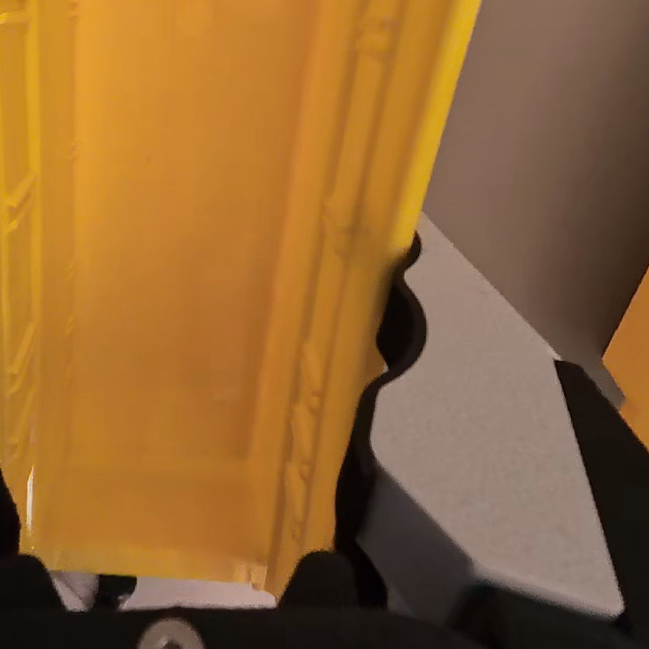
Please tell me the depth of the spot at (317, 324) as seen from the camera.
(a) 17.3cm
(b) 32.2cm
(a) 17.3cm
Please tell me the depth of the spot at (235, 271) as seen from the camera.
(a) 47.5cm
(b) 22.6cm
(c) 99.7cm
(b) 22.6cm
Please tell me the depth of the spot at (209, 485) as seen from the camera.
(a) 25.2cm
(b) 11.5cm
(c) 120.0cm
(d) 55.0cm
(a) 25.2cm
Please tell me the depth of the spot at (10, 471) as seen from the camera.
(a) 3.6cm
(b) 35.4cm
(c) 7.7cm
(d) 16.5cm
(d) 16.5cm
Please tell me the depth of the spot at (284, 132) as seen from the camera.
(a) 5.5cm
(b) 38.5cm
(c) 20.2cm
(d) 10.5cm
(c) 20.2cm
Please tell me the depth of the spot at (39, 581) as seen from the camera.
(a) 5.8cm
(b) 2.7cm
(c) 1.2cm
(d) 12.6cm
(a) 5.8cm
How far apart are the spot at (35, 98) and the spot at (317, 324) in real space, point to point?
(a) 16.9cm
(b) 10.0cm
(b) 10.0cm
